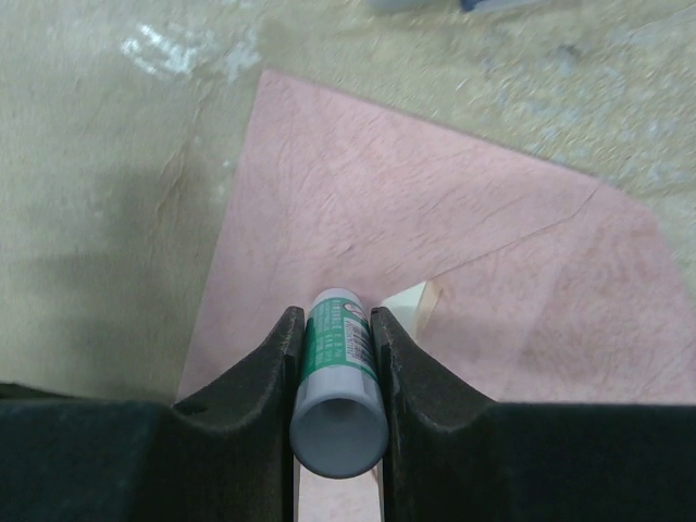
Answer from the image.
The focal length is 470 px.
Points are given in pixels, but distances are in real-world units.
- pixel (88,278) → pixel (342,365) length: 11.8 cm
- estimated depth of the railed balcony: railed balcony not visible
- pixel (406,177) depth estimate: 15.2 cm
- pixel of the glue stick: (339,326)
